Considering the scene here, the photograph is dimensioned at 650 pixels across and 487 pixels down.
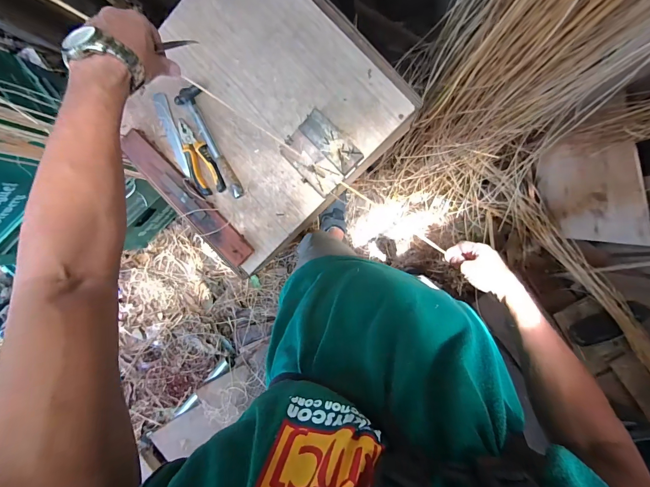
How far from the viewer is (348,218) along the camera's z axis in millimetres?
1291

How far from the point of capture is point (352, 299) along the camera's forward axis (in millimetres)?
383

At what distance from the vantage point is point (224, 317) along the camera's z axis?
56.10 inches

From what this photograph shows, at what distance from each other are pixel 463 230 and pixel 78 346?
4.167 ft

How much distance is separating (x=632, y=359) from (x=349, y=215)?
42.12 inches

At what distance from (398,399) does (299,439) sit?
0.278 feet

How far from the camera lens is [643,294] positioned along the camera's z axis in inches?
42.00

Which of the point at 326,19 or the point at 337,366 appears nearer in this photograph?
the point at 337,366

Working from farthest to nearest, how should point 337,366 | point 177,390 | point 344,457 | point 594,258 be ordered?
point 177,390
point 594,258
point 337,366
point 344,457

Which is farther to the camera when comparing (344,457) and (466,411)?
(466,411)

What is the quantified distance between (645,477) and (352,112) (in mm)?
625

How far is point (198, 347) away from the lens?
1.459 meters

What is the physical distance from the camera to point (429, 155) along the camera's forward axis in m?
1.169

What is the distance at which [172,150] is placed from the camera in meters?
0.641

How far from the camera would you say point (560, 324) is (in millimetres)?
1101

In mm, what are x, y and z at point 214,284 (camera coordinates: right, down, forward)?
(-498, 187, 1418)

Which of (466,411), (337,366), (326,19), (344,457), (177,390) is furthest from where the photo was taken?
(177,390)

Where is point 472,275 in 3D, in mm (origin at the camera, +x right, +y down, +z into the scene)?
(254, 56, 540)

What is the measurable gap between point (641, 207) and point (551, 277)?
15.66 inches

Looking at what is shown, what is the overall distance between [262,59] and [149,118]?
0.852ft

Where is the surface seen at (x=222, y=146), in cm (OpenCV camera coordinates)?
(-20.5, -19.5, 62.8)

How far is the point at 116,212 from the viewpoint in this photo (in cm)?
32.0
